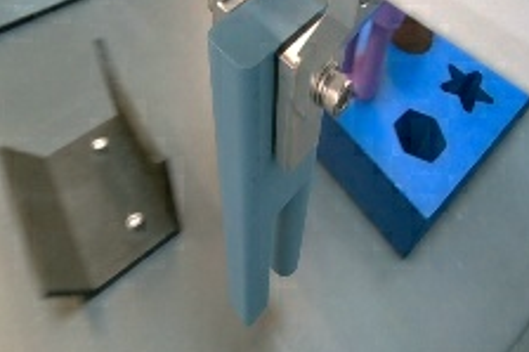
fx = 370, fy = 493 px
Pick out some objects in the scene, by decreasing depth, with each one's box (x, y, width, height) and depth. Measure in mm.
dark metal bracket: [0, 40, 179, 258]; 316 mm
purple plastic peg: [345, 2, 59, 100]; 300 mm

